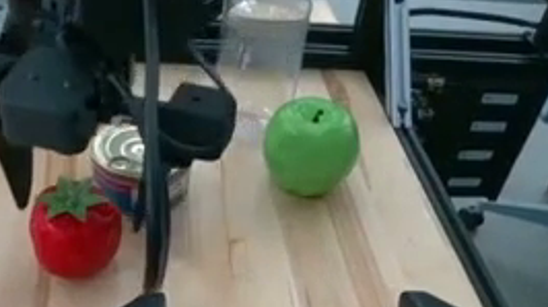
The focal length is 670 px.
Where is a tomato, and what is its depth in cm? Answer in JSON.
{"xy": [77, 221], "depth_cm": 44.3}
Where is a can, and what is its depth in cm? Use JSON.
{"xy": [118, 143], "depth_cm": 53.7}
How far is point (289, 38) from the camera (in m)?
0.57
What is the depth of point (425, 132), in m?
0.82
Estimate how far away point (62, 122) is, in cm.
34.7
